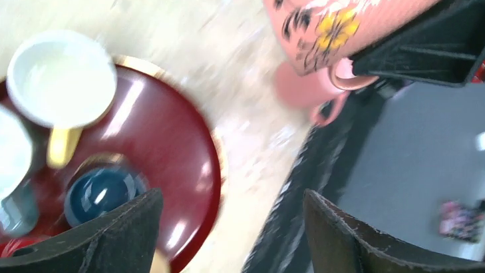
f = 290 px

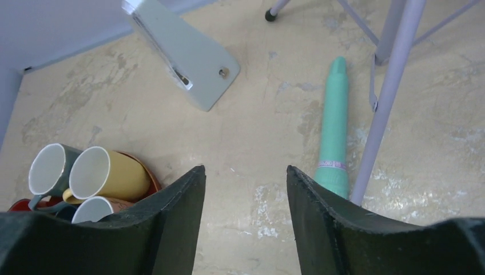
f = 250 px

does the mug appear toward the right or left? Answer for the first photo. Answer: left
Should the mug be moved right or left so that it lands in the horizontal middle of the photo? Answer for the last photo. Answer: right
